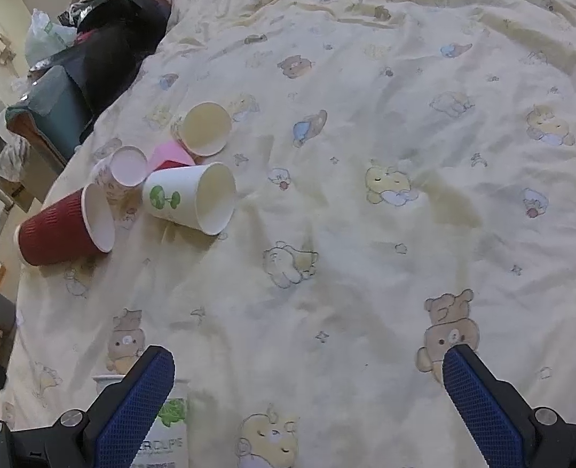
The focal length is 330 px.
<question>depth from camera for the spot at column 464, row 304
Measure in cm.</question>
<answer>21.2</answer>
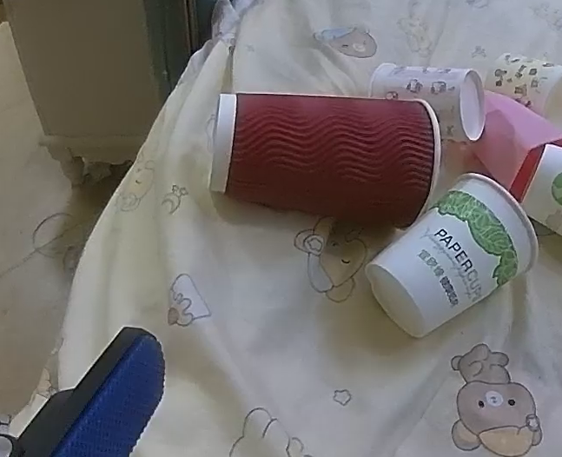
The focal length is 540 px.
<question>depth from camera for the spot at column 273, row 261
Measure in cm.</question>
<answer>32.1</answer>
